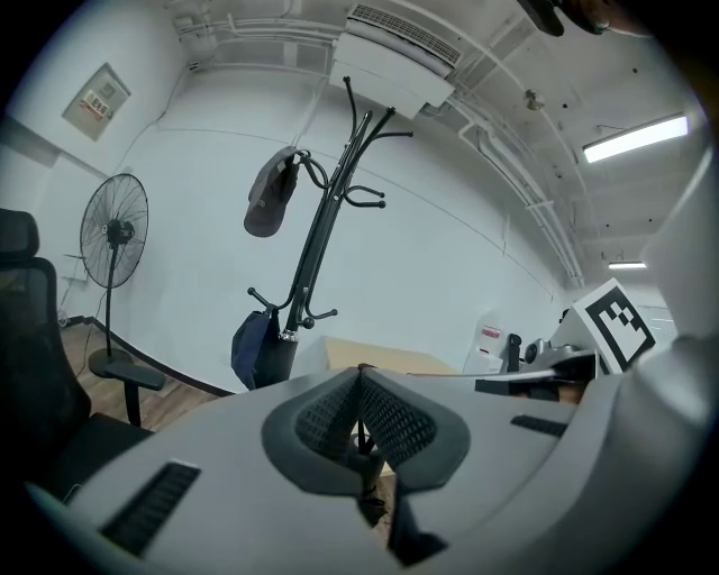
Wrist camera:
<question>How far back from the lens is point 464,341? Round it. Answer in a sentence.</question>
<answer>From the lens, point 464,341 is about 6 feet away.</answer>
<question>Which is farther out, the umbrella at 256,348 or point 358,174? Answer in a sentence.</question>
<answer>Between the umbrella at 256,348 and point 358,174, the object deeper in the scene is point 358,174.</answer>
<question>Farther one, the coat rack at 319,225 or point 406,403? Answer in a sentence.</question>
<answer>Comparing the coat rack at 319,225 with point 406,403, the object at greater depth is the coat rack at 319,225.</answer>
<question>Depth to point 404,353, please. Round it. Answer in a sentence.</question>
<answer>Point 404,353 is at a depth of 5 feet.</answer>
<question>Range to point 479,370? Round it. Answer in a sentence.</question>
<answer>The depth at point 479,370 is 5 feet.</answer>
